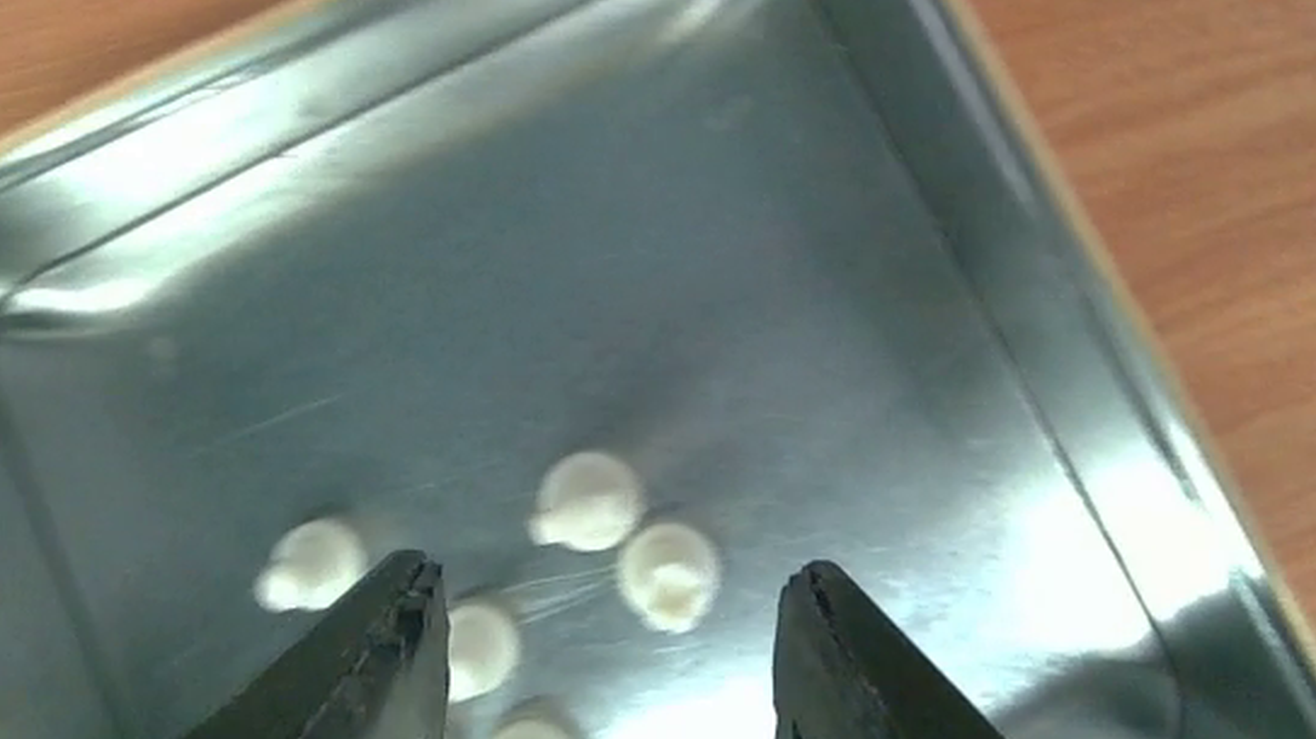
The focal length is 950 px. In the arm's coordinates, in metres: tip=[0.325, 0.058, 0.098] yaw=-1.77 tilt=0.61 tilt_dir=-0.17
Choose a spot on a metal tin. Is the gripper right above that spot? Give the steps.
Metal tin: at (653, 170)
Going straight down, the gripper lands at: (634, 504)
Offset right in the picture: about 0.004 m
Offset up in the picture: about 0.064 m
Picture right, in the arm's axes = (cos(yaw), sin(yaw)) = (cos(-1.77), sin(-1.77)) = (-0.198, -0.980)
Picture up, in the arm's axes = (-sin(yaw), cos(yaw)) = (0.980, -0.198)
Move = offset right * picture right + offset up * picture up = 0.004 * (-0.198, -0.980) + 0.064 * (0.980, -0.198) = (0.062, -0.017) m
New position = tip + move = (0.325, 0.058) + (0.062, -0.017) = (0.387, 0.041) m
Length of the move = sqrt(0.062^2 + (-0.017)^2) = 0.064 m
Lined up (within 0.02 m)? 0.064 >= 0.02, so no
